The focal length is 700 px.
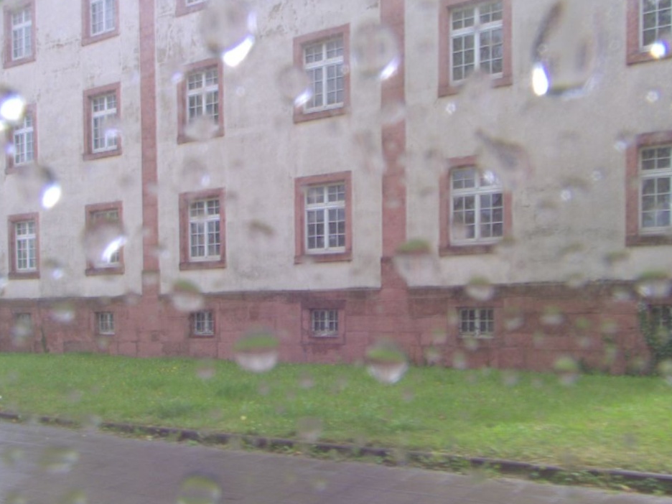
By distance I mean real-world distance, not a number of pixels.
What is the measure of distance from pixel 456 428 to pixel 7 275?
20121 mm

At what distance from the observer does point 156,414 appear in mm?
8152

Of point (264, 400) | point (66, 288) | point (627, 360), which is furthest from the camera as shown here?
point (66, 288)

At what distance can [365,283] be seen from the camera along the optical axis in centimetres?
1640

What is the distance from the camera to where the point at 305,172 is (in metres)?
17.4

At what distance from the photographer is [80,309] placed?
831 inches

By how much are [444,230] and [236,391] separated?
7.25m

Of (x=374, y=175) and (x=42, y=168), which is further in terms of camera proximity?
(x=42, y=168)

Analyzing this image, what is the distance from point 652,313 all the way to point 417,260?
486cm

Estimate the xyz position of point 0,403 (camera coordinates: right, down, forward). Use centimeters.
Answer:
(-463, 199, 939)

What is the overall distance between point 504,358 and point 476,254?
219cm

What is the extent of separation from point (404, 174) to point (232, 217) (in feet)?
16.3

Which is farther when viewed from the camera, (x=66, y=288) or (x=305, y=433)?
(x=66, y=288)

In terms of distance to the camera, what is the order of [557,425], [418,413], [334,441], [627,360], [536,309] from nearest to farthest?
1. [334,441]
2. [557,425]
3. [418,413]
4. [627,360]
5. [536,309]

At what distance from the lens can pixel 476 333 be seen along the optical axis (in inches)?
596

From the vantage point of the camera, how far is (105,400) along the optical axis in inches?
369

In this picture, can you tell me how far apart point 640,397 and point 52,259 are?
59.8 ft

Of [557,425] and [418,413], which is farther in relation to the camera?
[418,413]

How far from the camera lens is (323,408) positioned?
26.8ft

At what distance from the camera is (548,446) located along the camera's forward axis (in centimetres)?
613

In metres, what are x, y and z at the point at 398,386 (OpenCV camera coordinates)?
(0.93, 1.94, 10.44)

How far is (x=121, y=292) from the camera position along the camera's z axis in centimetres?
2037

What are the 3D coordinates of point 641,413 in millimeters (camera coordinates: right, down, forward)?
(3317, 1698, 7659)
